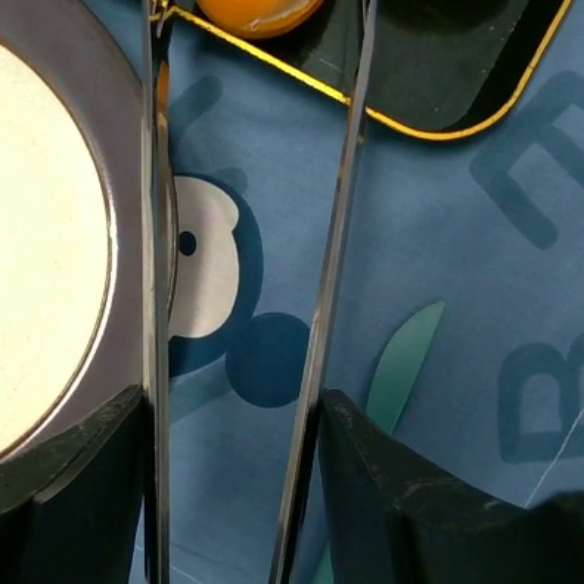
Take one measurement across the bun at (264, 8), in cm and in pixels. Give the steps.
Actual size: about 4.0 cm
Endpoints: (199, 8), (317, 8)
Size in the image = 317 - 199 = 118 px
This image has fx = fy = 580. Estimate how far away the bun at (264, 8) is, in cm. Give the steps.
Depth = focal length * actual size / size in the image = 580 * 4.0 / 118 = 19.7 cm
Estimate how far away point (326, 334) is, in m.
0.210
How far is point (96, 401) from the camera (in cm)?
19.6
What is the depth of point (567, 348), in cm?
20.9
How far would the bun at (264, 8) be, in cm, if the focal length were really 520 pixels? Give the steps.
Depth = focal length * actual size / size in the image = 520 * 4.0 / 118 = 17.6 cm
